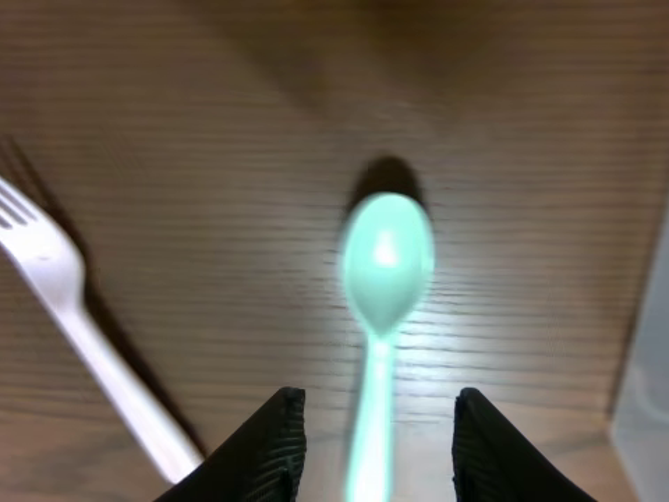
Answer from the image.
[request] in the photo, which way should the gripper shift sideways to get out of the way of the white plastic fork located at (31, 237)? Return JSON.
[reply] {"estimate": "right"}
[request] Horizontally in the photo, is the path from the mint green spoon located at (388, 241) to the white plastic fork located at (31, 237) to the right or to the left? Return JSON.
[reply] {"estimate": "left"}
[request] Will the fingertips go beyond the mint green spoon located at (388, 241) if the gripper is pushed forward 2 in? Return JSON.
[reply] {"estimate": false}
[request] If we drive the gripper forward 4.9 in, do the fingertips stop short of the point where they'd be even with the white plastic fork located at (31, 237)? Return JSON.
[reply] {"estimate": false}
